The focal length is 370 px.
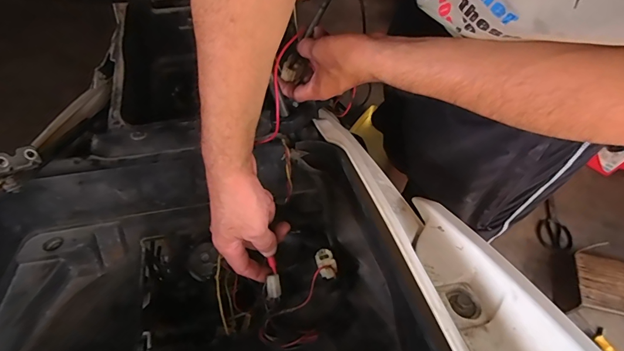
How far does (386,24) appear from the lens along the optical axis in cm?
187.6

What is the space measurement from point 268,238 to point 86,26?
2.192m

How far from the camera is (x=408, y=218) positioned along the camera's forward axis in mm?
381

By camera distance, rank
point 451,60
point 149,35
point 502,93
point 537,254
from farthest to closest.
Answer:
point 537,254, point 149,35, point 451,60, point 502,93

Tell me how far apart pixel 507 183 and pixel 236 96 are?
0.324 m

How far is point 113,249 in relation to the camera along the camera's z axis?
0.506m

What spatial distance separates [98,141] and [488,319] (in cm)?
49.4

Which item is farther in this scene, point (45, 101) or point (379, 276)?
point (45, 101)

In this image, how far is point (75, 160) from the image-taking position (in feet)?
1.555

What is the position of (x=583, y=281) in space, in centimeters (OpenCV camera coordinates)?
(77.6, 30.3, 106.2)

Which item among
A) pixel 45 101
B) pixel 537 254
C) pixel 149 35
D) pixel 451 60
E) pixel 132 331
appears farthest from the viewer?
pixel 45 101

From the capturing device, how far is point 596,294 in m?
1.043

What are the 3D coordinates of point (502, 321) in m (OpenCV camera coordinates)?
(0.140, 0.107, 0.273)

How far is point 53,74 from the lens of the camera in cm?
187.3

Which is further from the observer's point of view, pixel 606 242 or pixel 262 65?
pixel 606 242

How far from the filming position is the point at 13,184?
16.00 inches

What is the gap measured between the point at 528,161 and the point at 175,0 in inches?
27.16

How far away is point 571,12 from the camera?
0.219m

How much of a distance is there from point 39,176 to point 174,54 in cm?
45.5

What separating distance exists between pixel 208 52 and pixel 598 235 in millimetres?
1476

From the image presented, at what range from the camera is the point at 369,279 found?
45.5cm

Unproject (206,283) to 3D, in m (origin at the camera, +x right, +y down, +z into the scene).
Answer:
(-0.165, 0.169, 0.578)

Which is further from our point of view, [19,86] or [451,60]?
[19,86]
